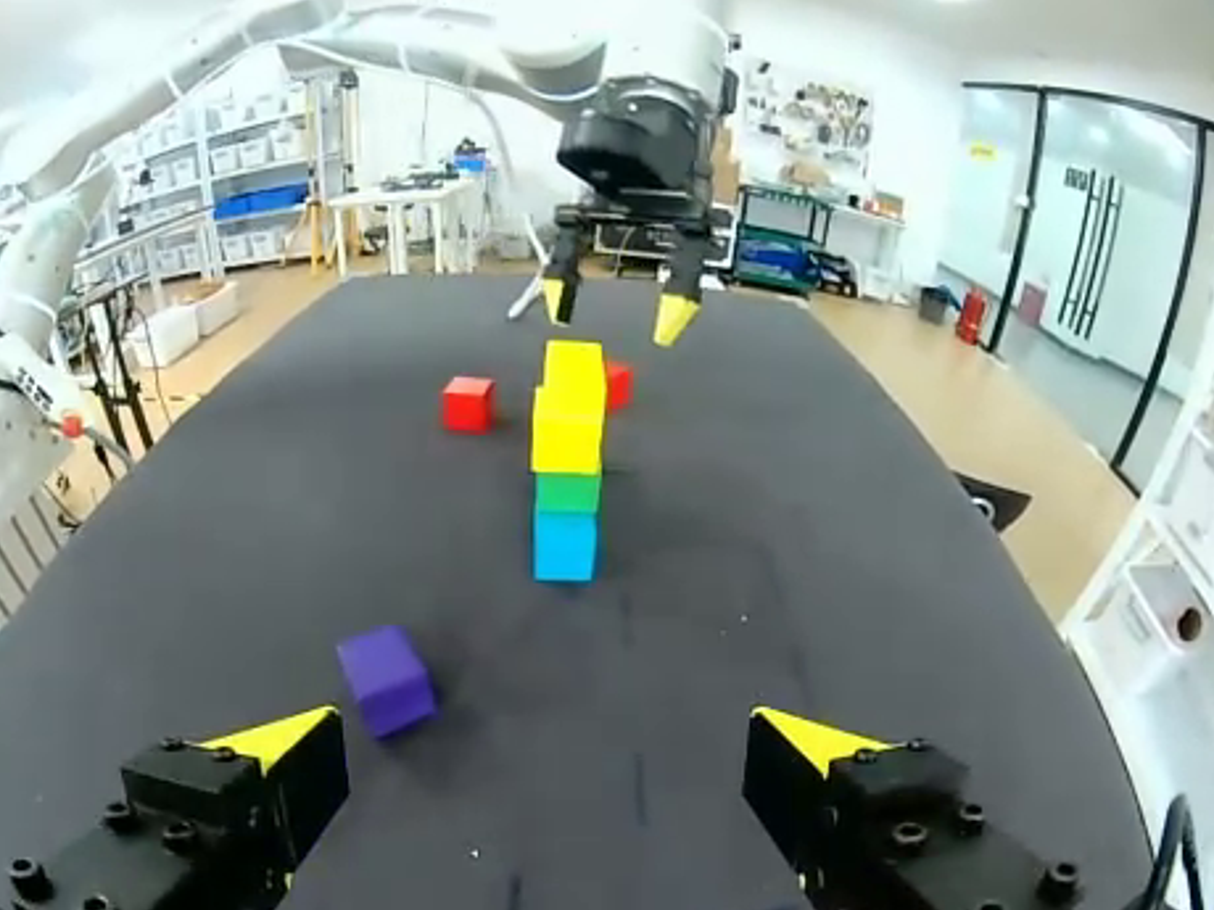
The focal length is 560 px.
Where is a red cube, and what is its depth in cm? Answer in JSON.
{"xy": [471, 394], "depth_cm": 38.0}
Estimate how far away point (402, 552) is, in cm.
29.2
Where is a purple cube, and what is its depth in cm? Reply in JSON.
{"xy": [386, 679], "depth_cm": 19.5}
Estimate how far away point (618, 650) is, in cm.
24.8
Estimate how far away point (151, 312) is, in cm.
264.2
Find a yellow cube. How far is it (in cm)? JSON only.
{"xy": [563, 423], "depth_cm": 24.1}
